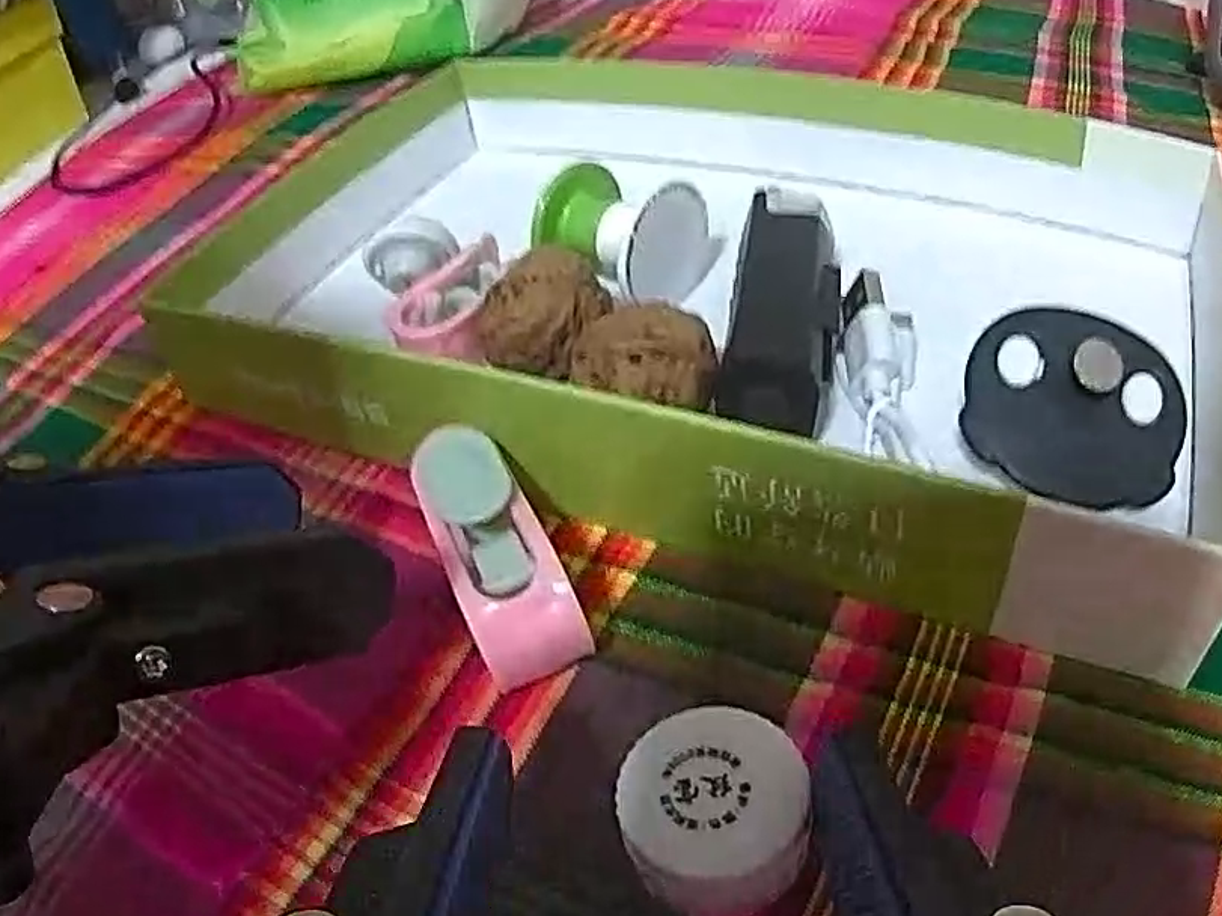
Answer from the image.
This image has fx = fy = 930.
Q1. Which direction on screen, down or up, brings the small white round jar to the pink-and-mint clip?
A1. Up.

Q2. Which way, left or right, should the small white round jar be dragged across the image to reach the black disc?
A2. Right.

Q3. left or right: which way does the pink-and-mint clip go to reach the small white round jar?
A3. Right.

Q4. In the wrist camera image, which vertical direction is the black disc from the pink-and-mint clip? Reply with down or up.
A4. Up.

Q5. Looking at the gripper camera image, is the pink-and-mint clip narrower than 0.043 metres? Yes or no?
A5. Yes.

